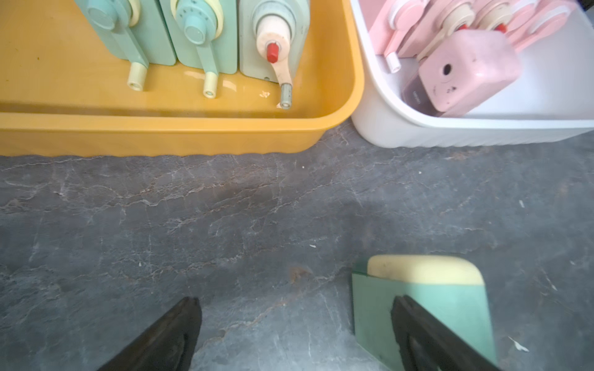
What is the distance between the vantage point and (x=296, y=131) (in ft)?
0.447

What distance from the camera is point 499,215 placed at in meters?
0.244

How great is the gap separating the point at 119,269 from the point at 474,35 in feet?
1.145

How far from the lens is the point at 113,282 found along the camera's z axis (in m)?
0.150

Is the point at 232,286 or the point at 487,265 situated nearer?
the point at 232,286

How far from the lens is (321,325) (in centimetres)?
17.1

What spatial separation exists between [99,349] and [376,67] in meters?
0.273

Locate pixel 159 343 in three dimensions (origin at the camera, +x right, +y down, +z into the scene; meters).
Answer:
(-0.046, 0.050, 0.070)

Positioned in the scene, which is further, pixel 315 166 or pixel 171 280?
pixel 315 166

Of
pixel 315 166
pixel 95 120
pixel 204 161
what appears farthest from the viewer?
pixel 315 166

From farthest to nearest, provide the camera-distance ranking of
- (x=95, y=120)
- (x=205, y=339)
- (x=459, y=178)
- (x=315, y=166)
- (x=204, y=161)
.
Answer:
(x=459, y=178) > (x=315, y=166) > (x=204, y=161) > (x=205, y=339) > (x=95, y=120)

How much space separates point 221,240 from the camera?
173 millimetres

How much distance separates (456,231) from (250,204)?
22.2 cm

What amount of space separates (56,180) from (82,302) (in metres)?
0.090

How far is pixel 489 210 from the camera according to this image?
24.3cm

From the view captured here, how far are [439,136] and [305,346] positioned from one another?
207 mm

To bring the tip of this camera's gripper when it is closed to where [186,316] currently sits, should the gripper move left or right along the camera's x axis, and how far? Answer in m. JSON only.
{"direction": "left", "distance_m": 0.046}

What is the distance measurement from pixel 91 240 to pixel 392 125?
25.3 cm

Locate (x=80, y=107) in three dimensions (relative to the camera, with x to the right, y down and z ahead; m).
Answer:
(-0.182, -0.063, 0.175)

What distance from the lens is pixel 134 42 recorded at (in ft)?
0.523

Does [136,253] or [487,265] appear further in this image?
[487,265]

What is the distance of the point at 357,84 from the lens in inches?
6.06

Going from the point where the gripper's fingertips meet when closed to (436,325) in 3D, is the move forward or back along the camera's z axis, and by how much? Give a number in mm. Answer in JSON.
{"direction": "back", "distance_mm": 22}

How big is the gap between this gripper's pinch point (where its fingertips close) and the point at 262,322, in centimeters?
8.8

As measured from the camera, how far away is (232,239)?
175mm

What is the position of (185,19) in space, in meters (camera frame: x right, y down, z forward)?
(-0.077, -0.109, 0.144)

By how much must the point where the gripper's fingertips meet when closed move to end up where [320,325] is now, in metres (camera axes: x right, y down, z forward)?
(0.021, 0.057, 0.076)
